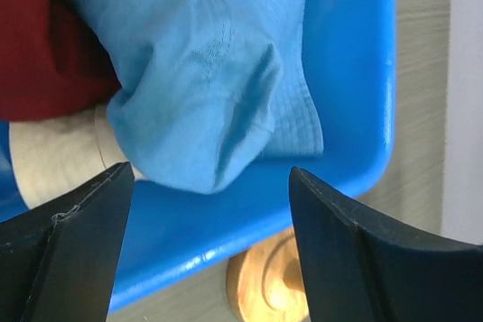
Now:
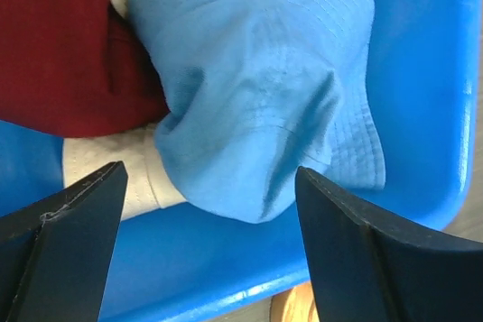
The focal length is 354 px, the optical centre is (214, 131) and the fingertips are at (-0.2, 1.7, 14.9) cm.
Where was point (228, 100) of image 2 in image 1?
[177, 73]
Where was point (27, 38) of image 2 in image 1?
out of view
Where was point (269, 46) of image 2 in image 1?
[213, 20]
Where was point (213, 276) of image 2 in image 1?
[172, 245]
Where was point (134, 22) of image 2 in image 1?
[77, 0]
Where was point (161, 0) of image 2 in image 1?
out of view
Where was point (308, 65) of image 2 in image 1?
[249, 38]
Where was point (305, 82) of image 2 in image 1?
[248, 54]
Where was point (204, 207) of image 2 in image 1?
[160, 180]
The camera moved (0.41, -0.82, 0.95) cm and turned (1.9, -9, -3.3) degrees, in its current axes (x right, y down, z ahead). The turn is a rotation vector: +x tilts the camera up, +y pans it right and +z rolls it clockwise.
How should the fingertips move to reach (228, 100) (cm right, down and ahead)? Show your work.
Same point in image 1: (177, 73)
Lens distortion: small
With the camera's turn undone = (177, 73) rotated by (-1.9, 9, 3.3) degrees = (236, 85)
Parallax in y = 85 − 100 = -15 px
Pixels from centre = 85 − 131 = -46 px
Depth = (focal length × move down − pixels from centre × move ahead) ÷ parallax = (354 × (-0.82) − (-46) × 0.95) ÷ (-15) = (-290.28 − (-43.7)) ÷ (-15) = -246.58 ÷ (-15) = 16.4 cm
Right of the camera = (x − centre x) × depth ÷ focal length = (228 − 214) × 16.4 ÷ 354 = 0.6 cm
Down from the camera = (y − centre y) × depth ÷ focal length = (100 − 131) × 16.4 ÷ 354 = -1.4 cm
From the fingertips = (right, down, depth) − fingertips = (0.6, -1.4, 16.4) − (-0.2, 1.7, 14.9) = (0.8, -3.1, 1.5) cm
Between the fingers? no
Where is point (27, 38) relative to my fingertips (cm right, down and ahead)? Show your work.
Same point in image 1: out of view, so can't triangulate
Estimated depth ≈ 16.0 cm
Right of the camera ≈ -8.6 cm
Down from the camera ≈ -4.3 cm
From the fingertips = (right, down, depth) − fingertips = (-8.6, -4.3, 16.0) − (-0.2, 1.7, 14.9) = (-8.4, -6.0, 1.1) cm
Between the fingers? no
